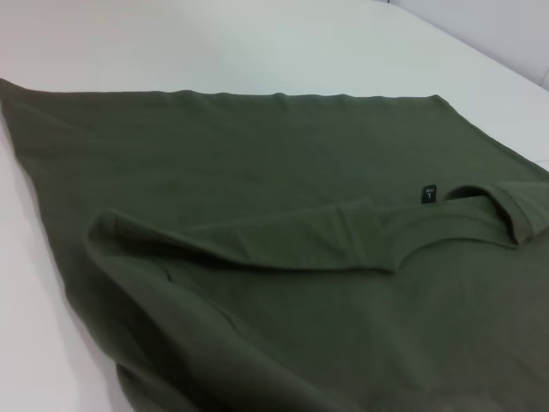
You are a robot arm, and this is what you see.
Tell me: the point at column 51, row 333 or the point at column 156, row 197, which is nearer the camera?
Answer: The point at column 51, row 333 sits closer.
Tell me: the point at column 130, row 309 or the point at column 202, row 258, which is nearer the camera?
Answer: The point at column 130, row 309 sits closer.
I need the actual distance from the point at column 202, row 258 to the point at column 52, row 303, not the on-screen one.
Answer: Looks like 8.8 cm.
